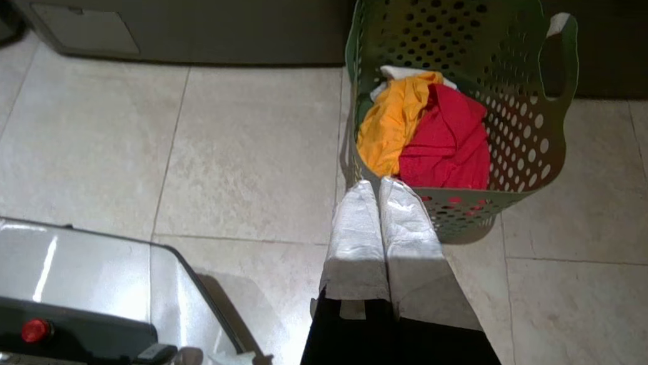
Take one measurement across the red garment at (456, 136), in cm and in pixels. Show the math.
Physical size ≈ 12.5 cm
Edge pixels: (414, 135), (487, 138)
Size in pixels = √((487 - 414)² + (138 - 135)²) = 73 px
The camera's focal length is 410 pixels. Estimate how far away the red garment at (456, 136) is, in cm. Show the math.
Depth = focal length · physical size / size in pixels = 410 · 12.5 / 73 = 70.2 cm
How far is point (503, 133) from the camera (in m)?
0.679
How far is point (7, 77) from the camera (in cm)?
85.1
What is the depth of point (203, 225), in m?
0.763
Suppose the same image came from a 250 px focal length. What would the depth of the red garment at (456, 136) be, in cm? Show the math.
Depth = focal length · physical size / size in pixels = 250 · 12.5 / 73 = 42.8 cm
